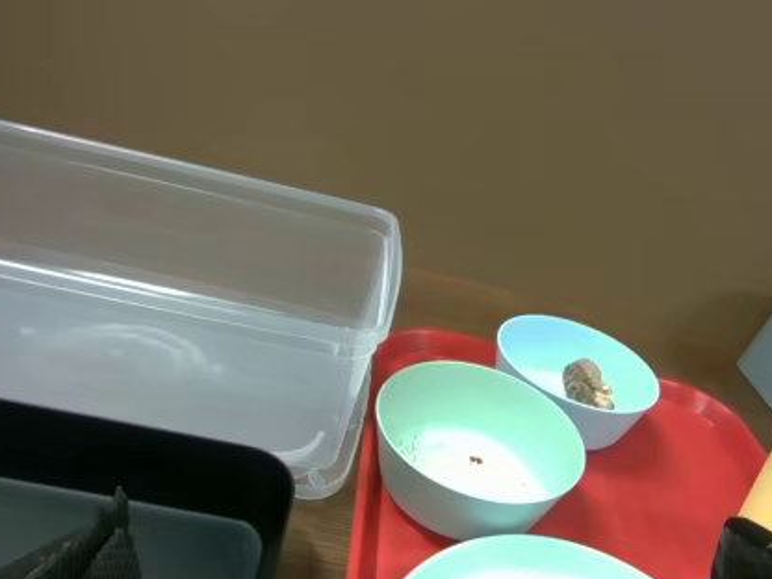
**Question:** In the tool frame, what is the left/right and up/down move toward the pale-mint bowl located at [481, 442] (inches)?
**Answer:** 1.4 in to the right, 5.9 in down

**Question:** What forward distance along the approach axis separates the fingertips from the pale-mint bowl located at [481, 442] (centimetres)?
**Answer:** 23.5 cm

